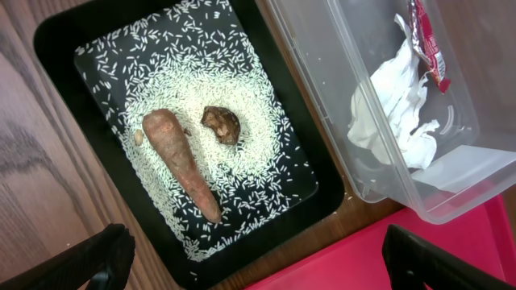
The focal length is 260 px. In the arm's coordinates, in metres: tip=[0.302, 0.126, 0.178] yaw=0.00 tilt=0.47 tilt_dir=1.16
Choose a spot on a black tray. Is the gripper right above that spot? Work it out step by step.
Black tray: at (56, 60)
Where the gripper would land: (222, 173)
Error right in the picture ≈ -0.146 m
Error up in the picture ≈ 0.105 m
Picture right, in the arm's axes = (cos(yaw), sin(yaw)) = (cos(0.00), sin(0.00)) = (1.000, 0.000)
Picture up, in the arm's axes = (-sin(yaw), cos(yaw)) = (0.000, 1.000)
Move = error right × picture right + error up × picture up = -0.146 × (1.000, 0.000) + 0.105 × (0.000, 1.000) = (-0.146, 0.105) m
Target = tip + move = (0.302, 0.126) + (-0.146, 0.105) = (0.156, 0.231) m
Distance to move = √((-0.146)² + 0.105²) = 0.180 m
Lined up (within 0.02 m)? 0.180 ≥ 0.02, so no
